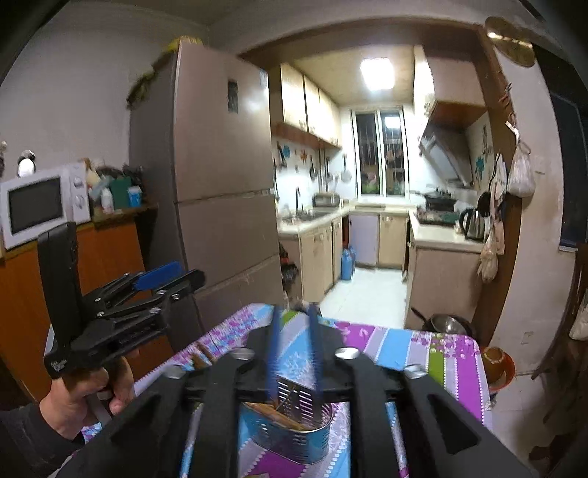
**Question:** From this vantage point, how far off is the spot at pixel [159, 356]? Answer in millimetres. No need to be exact. Format: JSON
**Answer:** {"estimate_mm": 884}

**Question:** From this vantage point, how far off is the utensil holder at [290, 434]? Answer in millimetres. No need to be exact. Format: JSON
**Answer:** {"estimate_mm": 220}

**Question:** From this vantage point, how far off is the patterned tablecloth at [434, 353]? Answer in millimetres. No need to be exact. Format: JSON
**Answer:** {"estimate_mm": 450}

**Question:** From this vantage point, how far off is the spot at pixel [361, 155]? Answer in millimetres. No need to be exact. Format: JSON
**Answer:** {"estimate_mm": 3028}

**Question:** From this vantage point, how far off is the spot at pixel [340, 231]? Answer in millimetres. No need to be exact. Format: JSON
**Answer:** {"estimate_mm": 2527}

